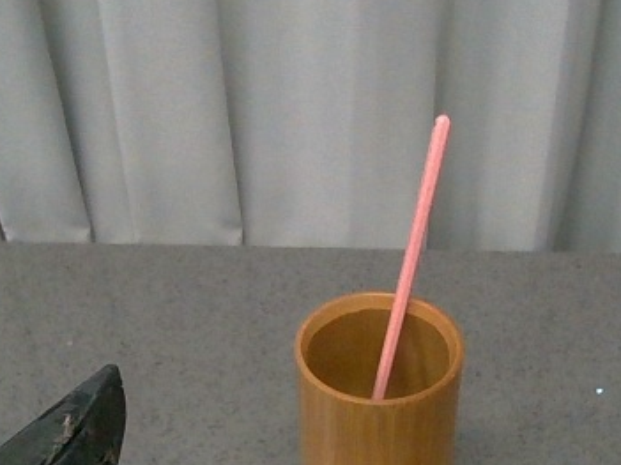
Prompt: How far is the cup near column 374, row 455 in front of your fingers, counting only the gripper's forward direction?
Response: 6.0 in.

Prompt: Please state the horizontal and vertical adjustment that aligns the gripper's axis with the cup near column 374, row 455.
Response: 0.3 in to the right, then 7.3 in down.

